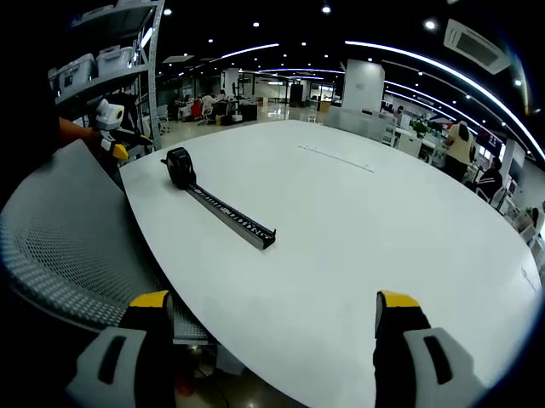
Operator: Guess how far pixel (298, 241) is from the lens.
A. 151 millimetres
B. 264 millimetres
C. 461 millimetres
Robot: B
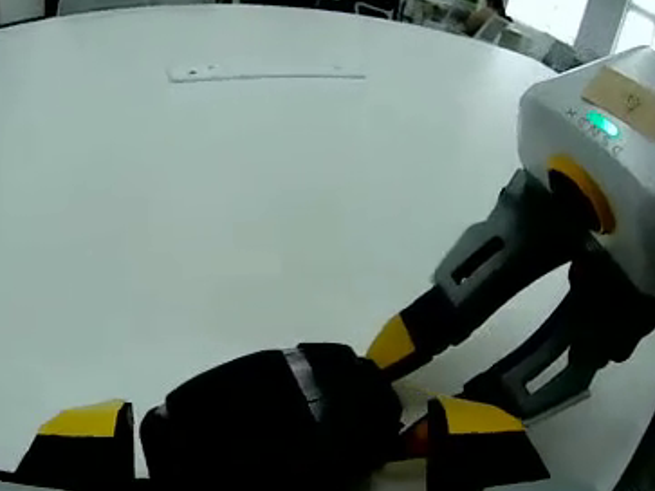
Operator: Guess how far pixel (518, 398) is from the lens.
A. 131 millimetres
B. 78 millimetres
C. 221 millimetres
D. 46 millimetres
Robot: A
